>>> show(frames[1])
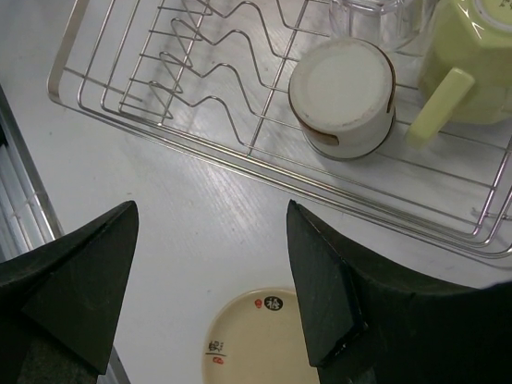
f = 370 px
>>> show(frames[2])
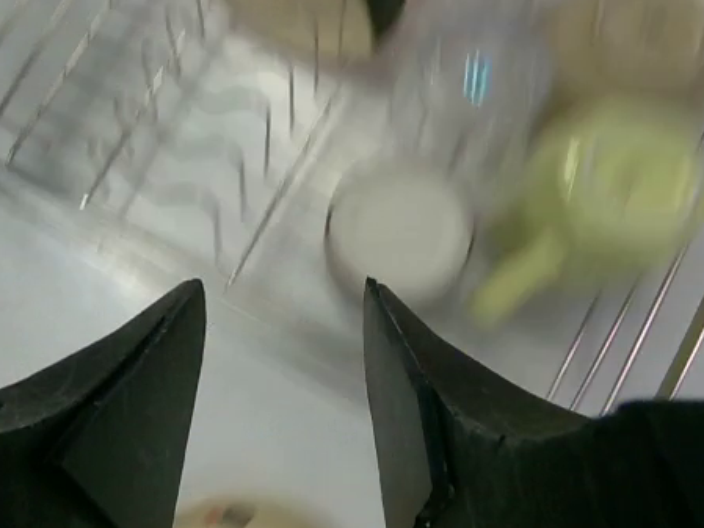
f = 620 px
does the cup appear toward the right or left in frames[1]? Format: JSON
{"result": "right"}
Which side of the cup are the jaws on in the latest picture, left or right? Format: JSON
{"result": "left"}
